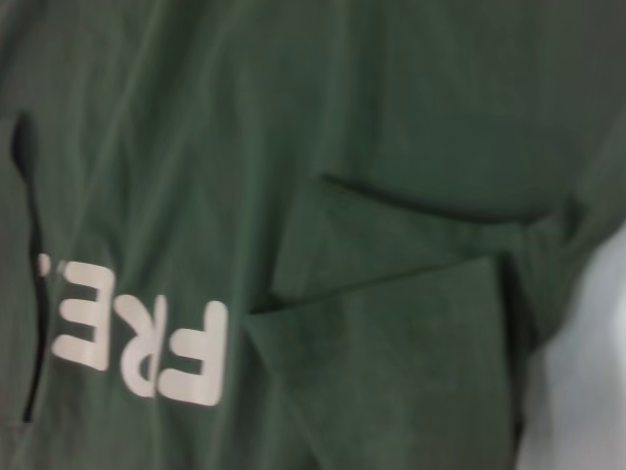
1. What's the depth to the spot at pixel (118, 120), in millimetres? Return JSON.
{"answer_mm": 328}
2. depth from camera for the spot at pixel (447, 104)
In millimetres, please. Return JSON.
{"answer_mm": 226}
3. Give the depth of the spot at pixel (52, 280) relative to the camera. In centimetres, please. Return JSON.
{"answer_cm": 35.8}
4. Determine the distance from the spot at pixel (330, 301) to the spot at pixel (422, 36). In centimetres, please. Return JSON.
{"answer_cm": 10.4}
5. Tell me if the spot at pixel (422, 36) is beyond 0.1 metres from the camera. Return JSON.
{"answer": true}
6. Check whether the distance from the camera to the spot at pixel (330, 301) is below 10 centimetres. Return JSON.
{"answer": false}
